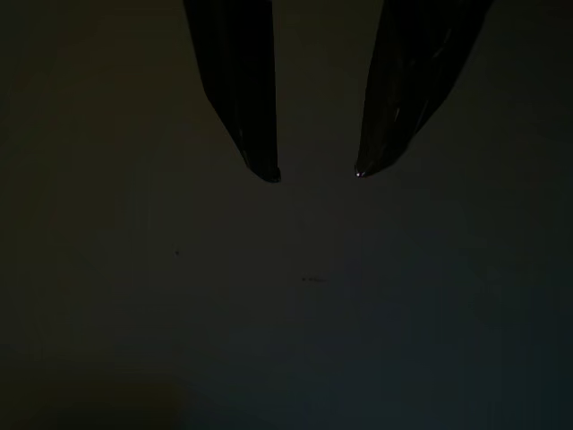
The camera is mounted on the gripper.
**Quick one: depth of point (392,158) (millimetres)?**
93

